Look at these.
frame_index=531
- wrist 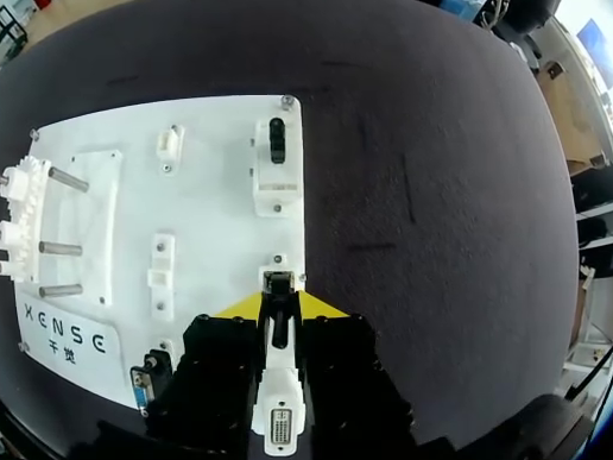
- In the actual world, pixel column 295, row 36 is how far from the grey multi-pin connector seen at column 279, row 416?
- Roughly 28.6 cm.
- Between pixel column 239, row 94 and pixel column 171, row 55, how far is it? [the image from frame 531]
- 9.3 cm
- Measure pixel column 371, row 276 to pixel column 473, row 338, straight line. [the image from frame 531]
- 12.8 cm
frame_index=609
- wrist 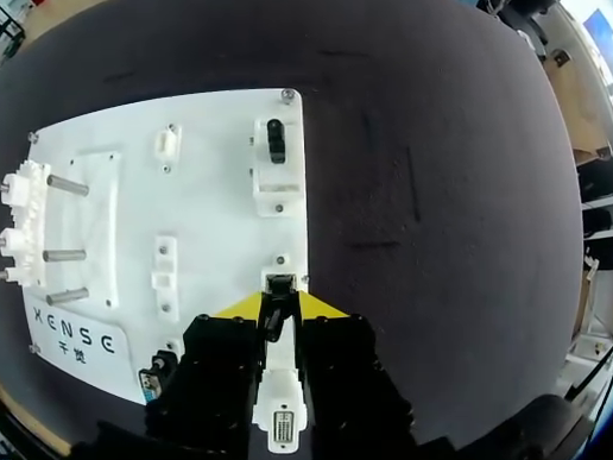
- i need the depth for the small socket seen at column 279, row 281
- Its depth is about 12.1 cm.
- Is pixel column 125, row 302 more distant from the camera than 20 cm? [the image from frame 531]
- no
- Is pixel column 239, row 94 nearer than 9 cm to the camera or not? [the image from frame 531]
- no
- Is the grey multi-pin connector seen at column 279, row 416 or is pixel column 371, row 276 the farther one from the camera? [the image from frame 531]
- Pixel column 371, row 276, by depth.
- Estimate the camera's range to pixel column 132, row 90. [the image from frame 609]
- About 15.5 cm from the camera.
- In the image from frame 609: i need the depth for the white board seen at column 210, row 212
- Somewhere near 15.3 cm.
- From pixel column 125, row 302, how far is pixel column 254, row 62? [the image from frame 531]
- About 21.9 cm apart.
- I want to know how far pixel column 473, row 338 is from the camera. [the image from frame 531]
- Estimated at 17.7 cm.
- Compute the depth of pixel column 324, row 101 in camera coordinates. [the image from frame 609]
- Roughly 17.0 cm.
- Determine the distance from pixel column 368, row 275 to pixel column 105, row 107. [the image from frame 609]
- Roughly 26.4 cm.
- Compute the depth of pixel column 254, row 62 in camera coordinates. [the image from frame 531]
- Depth: 17.8 cm.
